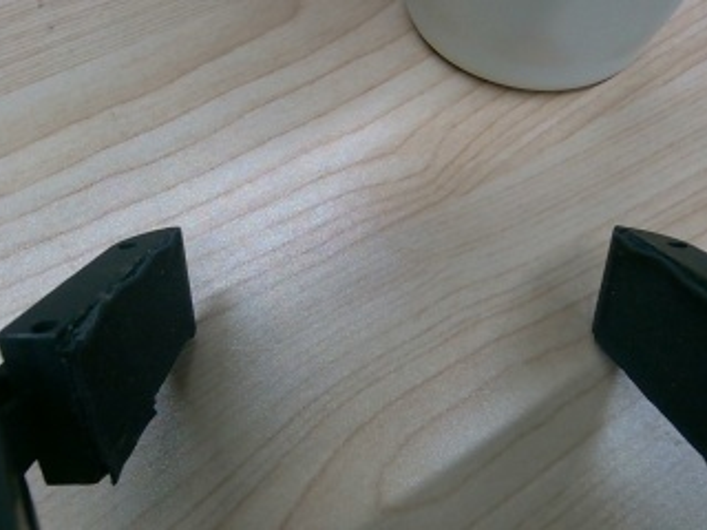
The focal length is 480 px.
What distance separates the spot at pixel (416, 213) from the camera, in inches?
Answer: 4.3 in.
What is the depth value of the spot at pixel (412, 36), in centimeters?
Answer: 13.1 cm.
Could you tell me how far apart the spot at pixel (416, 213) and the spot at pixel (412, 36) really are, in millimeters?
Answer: 56 mm.
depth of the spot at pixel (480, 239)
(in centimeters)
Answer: 10.5 cm.
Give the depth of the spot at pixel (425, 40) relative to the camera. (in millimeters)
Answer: 130 mm.
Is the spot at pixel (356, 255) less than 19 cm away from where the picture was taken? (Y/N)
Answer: Y.
